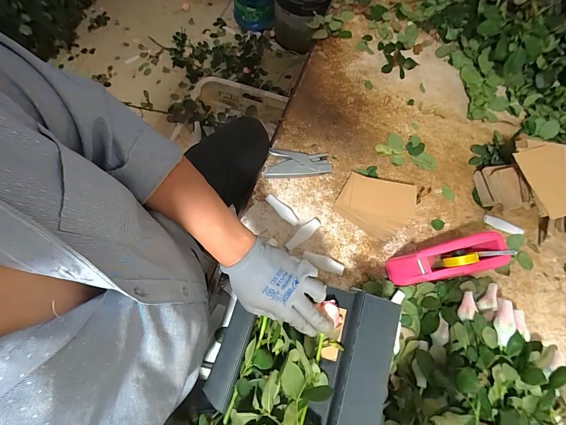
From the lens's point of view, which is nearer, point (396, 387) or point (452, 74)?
point (396, 387)

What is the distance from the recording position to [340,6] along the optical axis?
824mm

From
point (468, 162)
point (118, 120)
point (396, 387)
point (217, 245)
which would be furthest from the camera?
point (468, 162)

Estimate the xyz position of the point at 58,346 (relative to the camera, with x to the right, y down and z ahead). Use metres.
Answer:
(-0.141, 0.084, 0.184)

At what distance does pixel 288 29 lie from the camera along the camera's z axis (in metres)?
1.514

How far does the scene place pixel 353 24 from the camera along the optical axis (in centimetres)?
83.5

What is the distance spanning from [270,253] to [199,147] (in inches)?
13.57

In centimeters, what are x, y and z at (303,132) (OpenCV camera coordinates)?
(5.2, -19.7, 71.7)

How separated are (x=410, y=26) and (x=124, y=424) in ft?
3.436

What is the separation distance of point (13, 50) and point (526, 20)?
107.4cm

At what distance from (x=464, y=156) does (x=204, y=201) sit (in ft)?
2.165

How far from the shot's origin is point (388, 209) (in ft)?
2.050

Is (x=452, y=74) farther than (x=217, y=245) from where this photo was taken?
Yes

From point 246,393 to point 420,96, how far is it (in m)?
0.780

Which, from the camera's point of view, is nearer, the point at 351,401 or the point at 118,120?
the point at 118,120

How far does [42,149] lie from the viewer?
216 millimetres

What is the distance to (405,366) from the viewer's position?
1.891 feet

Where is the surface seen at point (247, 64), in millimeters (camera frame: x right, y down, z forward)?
(-193, -813, 1590)

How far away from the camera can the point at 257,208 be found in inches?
25.80

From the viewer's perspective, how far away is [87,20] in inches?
66.41

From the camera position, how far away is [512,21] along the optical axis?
770 mm

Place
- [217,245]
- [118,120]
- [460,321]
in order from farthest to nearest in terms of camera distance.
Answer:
[460,321] > [217,245] > [118,120]

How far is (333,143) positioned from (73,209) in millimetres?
595
